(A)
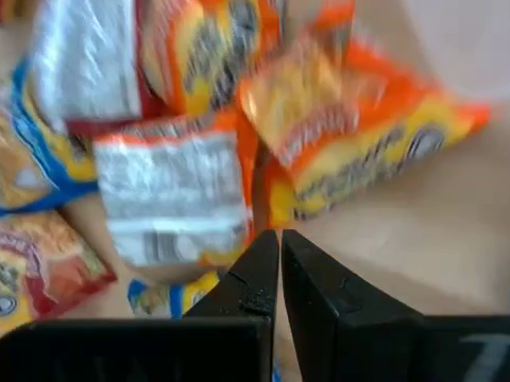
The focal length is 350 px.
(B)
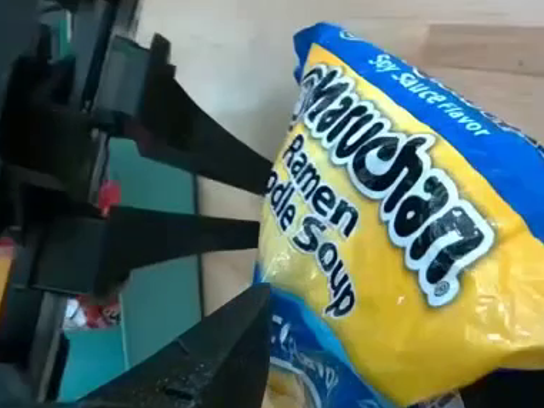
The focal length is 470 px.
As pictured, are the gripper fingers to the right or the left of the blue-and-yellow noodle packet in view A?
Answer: right
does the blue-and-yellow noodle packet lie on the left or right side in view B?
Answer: right
